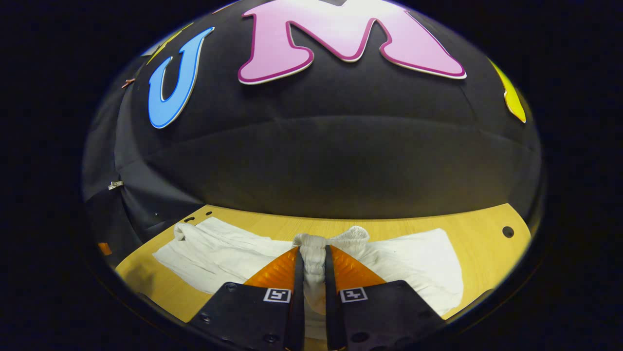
For the log: distance between pixel x=206, y=109 and pixel x=445, y=206? Report lengths in mm. Digits only. Answer: 763
Does pixel x=348, y=222 lie farther from the camera than pixel x=442, y=199? Write 1 for yes and 0 for no. Answer: 1
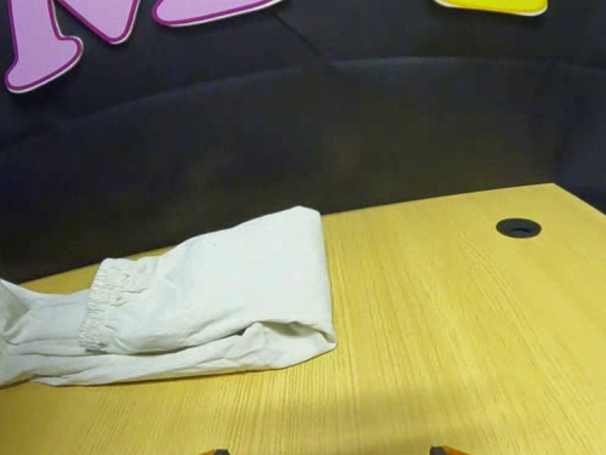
For the log: distance between the wooden table seen at x=577, y=375 and the white trousers seen at x=176, y=308? Report lengths in mm. Digits only. Answer: 329
Does the white trousers seen at x=176, y=308 lie farther from the camera than pixel x=217, y=221? Write 1 for yes and 0 for no. Answer: 0
